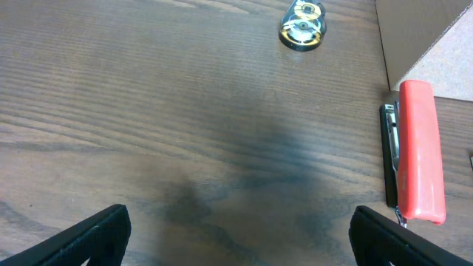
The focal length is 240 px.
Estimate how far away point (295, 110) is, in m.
0.210
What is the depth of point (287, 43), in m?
0.243
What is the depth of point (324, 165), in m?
0.188
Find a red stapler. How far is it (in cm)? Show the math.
Position in the image: (409, 124)
Edge pixels: (406, 81), (417, 217)
Size in pixels = √((417 − 406)² + (217 − 81)²) = 136 px
True size ≈ 9.7 cm
Depth = focal length × true size / size in pixels = 240 × 9.7 / 136 = 17.1 cm
